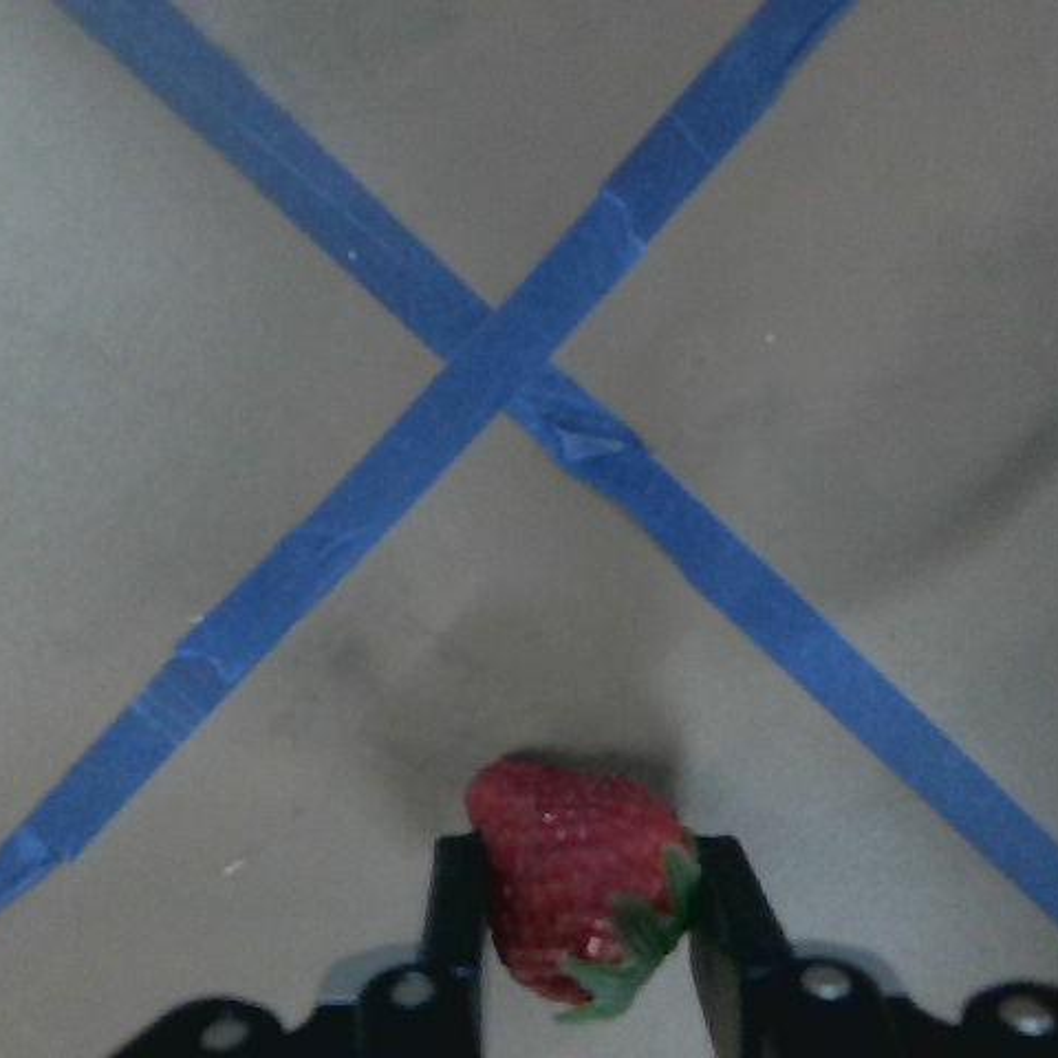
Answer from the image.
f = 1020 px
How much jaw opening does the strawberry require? 2.9 centimeters
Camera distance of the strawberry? 13.6 centimeters
